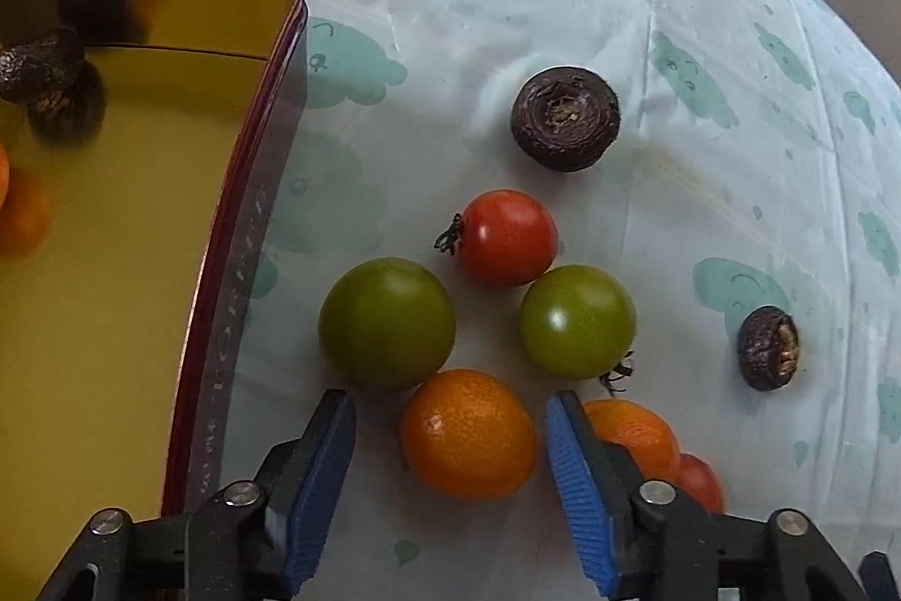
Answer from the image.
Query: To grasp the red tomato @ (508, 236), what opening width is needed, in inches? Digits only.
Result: 1.2
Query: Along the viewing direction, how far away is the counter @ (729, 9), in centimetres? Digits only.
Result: 26.0
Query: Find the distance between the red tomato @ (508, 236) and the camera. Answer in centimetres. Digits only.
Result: 13.9
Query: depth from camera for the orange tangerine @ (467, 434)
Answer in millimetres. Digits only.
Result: 116
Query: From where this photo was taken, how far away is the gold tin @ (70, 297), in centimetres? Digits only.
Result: 12.2
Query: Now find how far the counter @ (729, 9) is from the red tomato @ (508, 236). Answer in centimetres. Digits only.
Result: 28.4
